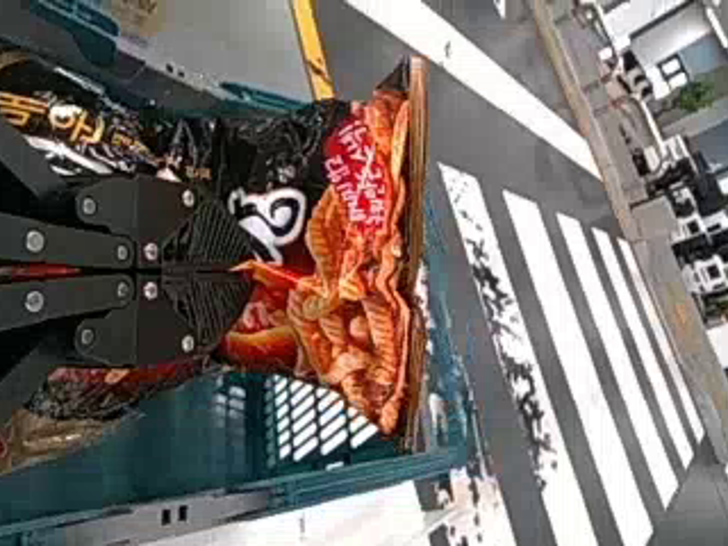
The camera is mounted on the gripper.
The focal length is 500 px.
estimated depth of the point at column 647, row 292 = 532.8 cm
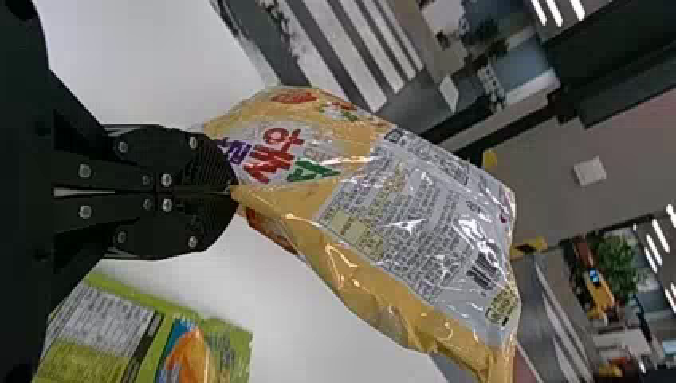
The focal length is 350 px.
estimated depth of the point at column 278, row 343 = 40.3 cm
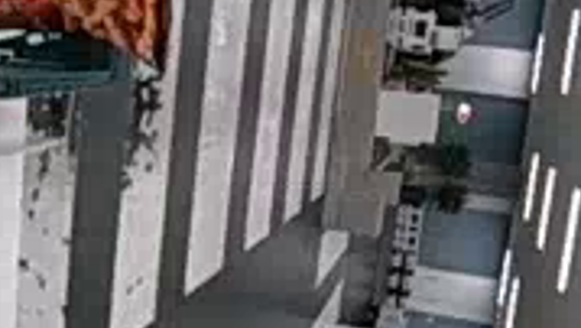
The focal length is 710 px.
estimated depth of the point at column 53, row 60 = 48.3 cm
